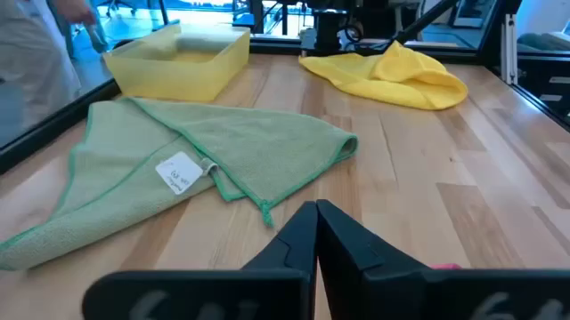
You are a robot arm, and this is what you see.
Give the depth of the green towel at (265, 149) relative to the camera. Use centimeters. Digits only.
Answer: 35.7
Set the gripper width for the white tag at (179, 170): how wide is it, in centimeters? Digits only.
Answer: 3.5
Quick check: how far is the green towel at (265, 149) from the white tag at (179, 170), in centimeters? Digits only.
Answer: 10.5
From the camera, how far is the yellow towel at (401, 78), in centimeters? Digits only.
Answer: 56.3
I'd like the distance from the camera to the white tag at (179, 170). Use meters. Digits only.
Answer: 0.305
